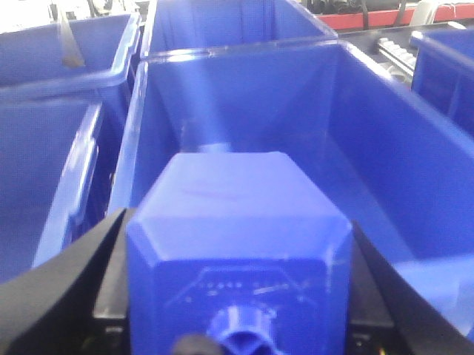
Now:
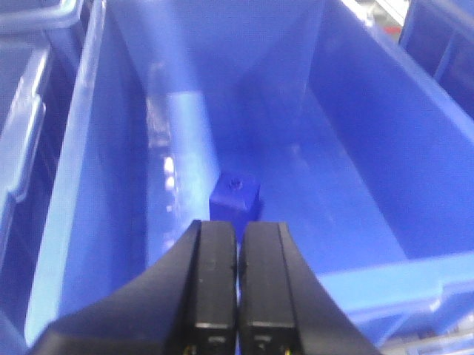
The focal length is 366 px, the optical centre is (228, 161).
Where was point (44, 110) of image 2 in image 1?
[97, 152]
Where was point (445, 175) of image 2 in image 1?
[461, 199]
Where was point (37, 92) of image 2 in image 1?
[92, 136]
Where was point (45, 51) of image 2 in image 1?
[98, 105]
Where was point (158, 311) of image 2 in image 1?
on the gripper
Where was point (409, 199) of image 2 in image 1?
[432, 227]
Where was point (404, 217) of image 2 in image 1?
[429, 246]
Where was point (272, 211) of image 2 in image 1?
hidden
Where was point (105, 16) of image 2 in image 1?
[147, 76]
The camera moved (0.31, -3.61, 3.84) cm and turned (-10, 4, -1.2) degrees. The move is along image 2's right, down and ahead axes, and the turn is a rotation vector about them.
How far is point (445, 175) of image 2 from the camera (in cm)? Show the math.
Match in image 1: (461, 199)
Lens distortion: small
Without the rotation = (461, 199) rotated by (10, -4, 1.2) degrees = (426, 139)
Parallax in y = 139 − 175 = -36 px
Pixels from centre = 139 − 161 = -22 px
Depth = (focal length × move down − pixels from centre × move ahead) / parallax = (366 × (-3.61) − (-22) × 3.84) / (-36) = (-1321.26 − (-84.48)) / (-36) = -1236.78 / (-36) = 34.4 cm
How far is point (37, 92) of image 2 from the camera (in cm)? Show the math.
Match in image 1: (92, 136)
Lens distortion: small
Without the rotation = (92, 136) rotated by (10, -4, 1.2) degrees = (59, 65)
Parallax in y = 65 − 92 = -27 px
Pixels from centre = 65 − 161 = -96 px
Depth = (focal length × move down − pixels from centre × move ahead) / parallax = (366 × (-3.61) − (-96) × 3.84) / (-27) = (-1321.26 − (-368.64)) / (-27) = -952.62 / (-27) = 35.3 cm
